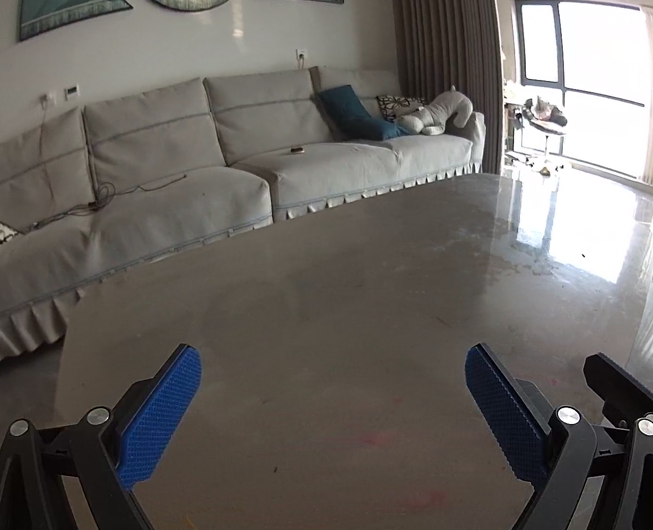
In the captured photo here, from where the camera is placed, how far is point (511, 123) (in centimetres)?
316.7

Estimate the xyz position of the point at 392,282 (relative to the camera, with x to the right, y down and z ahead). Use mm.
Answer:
(96, 26, 472)

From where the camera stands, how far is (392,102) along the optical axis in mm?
2108

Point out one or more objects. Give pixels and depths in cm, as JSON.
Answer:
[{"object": "grey oval table", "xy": [355, 276], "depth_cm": 49.3}]

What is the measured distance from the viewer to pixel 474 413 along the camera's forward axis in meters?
0.26

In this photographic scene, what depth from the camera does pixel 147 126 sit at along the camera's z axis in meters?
1.39

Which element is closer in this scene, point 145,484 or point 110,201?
point 145,484

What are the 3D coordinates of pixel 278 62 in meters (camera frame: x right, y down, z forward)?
(-0.329, -1.382, 1.902)

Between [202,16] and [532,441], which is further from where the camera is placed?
[202,16]

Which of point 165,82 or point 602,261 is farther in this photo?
point 165,82

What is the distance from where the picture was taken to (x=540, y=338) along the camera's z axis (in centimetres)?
32.8

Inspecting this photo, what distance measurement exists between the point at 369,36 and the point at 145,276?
8.633 ft

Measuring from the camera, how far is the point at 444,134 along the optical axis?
1.92 m

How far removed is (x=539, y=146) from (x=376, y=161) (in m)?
2.97

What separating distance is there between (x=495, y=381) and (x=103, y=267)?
1175mm

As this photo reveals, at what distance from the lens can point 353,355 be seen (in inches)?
13.72

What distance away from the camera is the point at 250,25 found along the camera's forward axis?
168.7 cm

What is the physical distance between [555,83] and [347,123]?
3102mm
